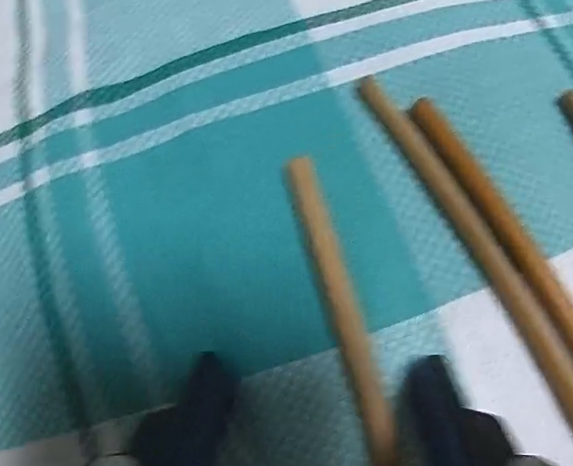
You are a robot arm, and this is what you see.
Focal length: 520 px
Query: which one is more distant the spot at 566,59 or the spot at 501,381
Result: The spot at 566,59 is deeper.
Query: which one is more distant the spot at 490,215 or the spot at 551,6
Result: The spot at 551,6 is deeper.
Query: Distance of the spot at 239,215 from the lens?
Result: Approximately 136 millimeters.
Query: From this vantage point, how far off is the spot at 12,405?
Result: The depth is 122 millimeters.
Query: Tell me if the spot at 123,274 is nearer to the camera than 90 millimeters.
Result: No.
